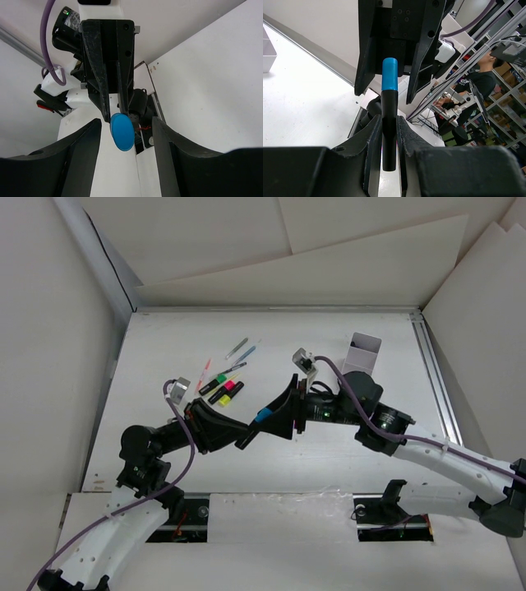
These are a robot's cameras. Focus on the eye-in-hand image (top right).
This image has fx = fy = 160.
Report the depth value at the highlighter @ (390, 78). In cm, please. Approximately 14.9 cm.
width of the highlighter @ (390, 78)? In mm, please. Around 13 mm, I'd say.
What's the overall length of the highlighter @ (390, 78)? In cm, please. I'd put the highlighter @ (390, 78) at 10.3 cm.
